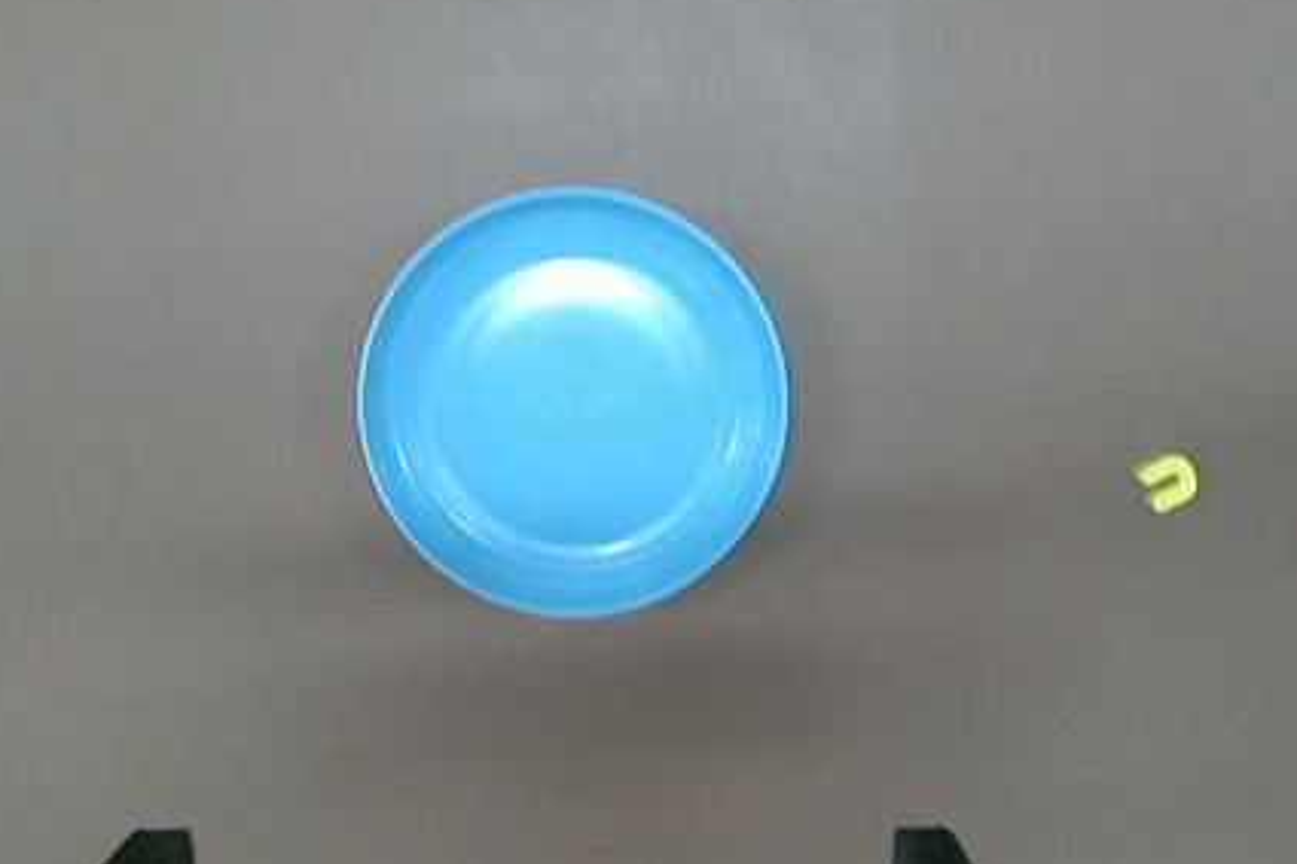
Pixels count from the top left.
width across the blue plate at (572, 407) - 8 in
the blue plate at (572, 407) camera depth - 22 in
